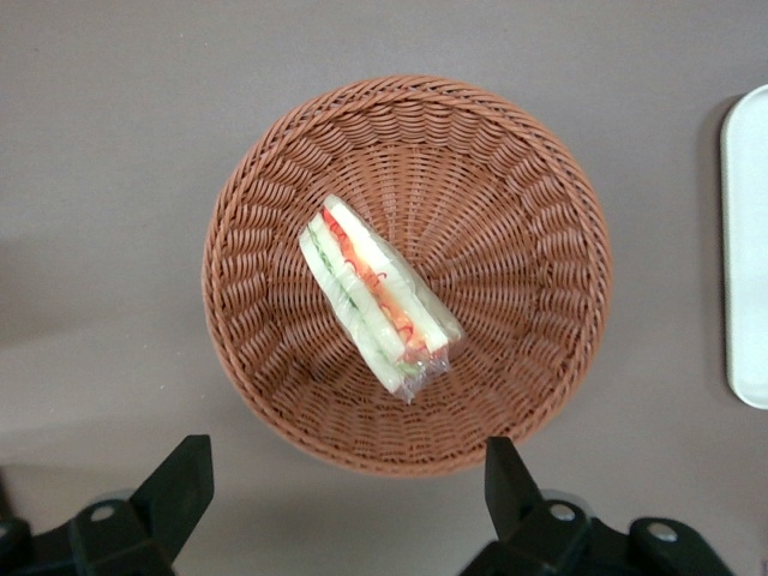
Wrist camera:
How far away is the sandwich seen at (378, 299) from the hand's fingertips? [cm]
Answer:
Close to 13.4 centimetres.
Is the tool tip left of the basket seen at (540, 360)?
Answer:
yes
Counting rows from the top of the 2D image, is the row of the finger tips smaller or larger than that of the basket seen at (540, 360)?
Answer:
The row number is larger for the finger tips.
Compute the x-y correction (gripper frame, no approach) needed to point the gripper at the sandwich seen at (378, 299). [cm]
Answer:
Go 0.7 centimetres right and 2.8 centimetres up.
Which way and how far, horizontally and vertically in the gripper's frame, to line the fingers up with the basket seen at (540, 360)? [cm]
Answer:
Move 13.4 centimetres right and 3.3 centimetres down.
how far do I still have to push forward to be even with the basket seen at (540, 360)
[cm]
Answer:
19.9 centimetres ahead.
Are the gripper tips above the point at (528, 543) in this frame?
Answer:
Yes.
